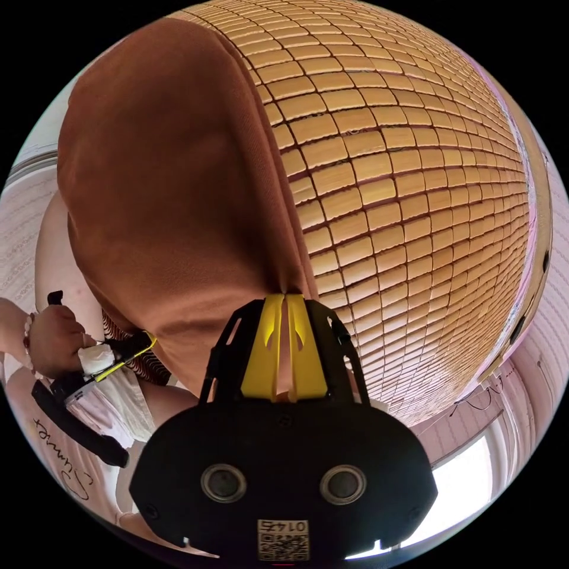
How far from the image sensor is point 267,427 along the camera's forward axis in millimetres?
43

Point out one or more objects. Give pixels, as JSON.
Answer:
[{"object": "bamboo mat", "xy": [415, 178]}]

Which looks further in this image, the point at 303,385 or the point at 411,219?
the point at 411,219

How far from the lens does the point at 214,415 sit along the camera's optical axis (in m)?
0.04

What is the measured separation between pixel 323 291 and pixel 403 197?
14.6 cm

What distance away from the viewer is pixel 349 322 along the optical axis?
0.710 feet

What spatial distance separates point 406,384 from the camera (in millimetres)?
324

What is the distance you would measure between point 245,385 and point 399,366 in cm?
35.6

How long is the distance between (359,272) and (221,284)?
0.506 ft

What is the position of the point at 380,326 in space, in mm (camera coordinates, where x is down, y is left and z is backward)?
(55, -149, -223)

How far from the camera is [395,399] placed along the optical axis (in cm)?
37.3

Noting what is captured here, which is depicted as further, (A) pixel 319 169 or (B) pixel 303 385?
(A) pixel 319 169

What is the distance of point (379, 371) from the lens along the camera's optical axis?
27.4cm

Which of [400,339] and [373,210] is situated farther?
[400,339]

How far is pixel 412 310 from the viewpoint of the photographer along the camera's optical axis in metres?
0.21

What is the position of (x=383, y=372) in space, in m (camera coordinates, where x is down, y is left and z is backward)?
(0.168, -0.208, -0.278)

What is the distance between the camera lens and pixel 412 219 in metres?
0.15

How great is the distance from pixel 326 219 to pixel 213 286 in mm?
133
